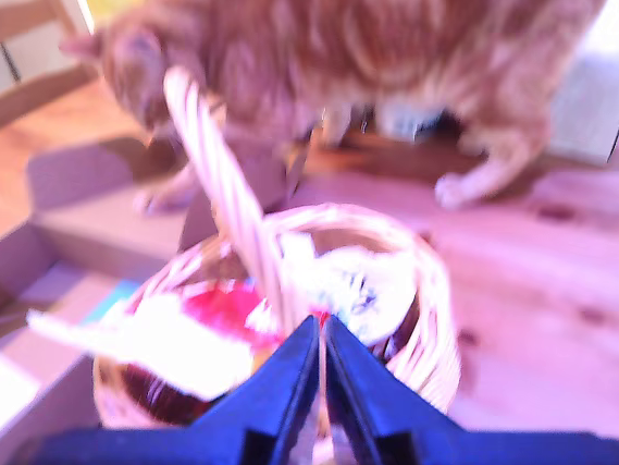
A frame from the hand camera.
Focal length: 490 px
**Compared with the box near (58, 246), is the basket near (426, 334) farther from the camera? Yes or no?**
no

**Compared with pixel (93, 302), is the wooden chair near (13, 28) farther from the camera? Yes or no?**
yes

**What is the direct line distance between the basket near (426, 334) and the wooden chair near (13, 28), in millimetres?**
About 1004 millimetres apart.

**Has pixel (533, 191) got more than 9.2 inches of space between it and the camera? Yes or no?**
yes

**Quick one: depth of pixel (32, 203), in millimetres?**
That's 493 millimetres.

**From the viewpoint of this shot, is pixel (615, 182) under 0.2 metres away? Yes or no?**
no

